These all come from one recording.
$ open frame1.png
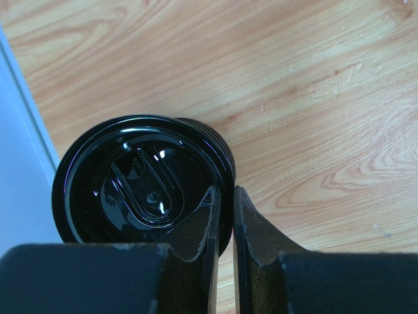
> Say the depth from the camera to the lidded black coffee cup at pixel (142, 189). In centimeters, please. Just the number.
15.3
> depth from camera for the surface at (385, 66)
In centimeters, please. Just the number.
21.2
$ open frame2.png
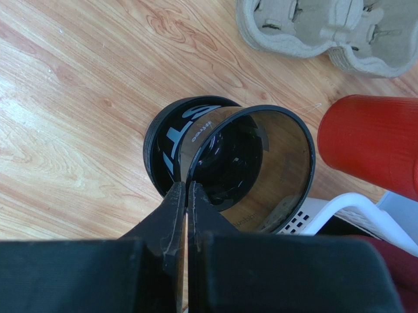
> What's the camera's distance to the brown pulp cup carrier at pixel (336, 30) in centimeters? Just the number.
29.0
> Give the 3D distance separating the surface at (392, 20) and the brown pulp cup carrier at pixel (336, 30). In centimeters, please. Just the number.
9.0
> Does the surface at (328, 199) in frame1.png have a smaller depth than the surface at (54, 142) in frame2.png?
yes
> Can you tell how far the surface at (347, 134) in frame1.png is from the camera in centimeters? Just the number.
22.4
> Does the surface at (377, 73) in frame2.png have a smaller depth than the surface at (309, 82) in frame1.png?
no
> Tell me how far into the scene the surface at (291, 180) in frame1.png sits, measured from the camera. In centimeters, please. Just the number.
23.8
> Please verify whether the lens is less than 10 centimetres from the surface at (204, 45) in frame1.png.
no
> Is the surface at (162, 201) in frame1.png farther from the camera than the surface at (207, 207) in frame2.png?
yes
